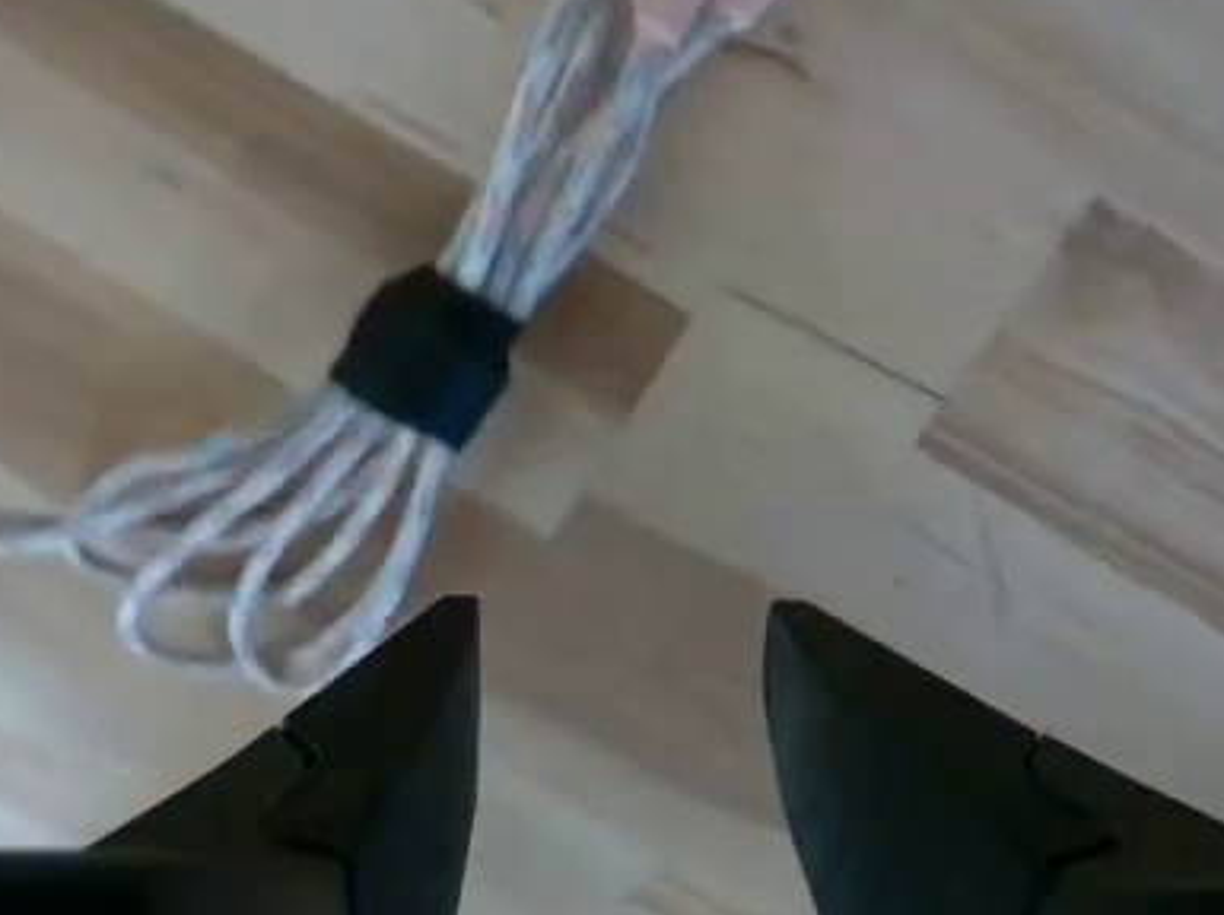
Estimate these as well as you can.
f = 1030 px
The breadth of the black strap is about 2.5 cm.
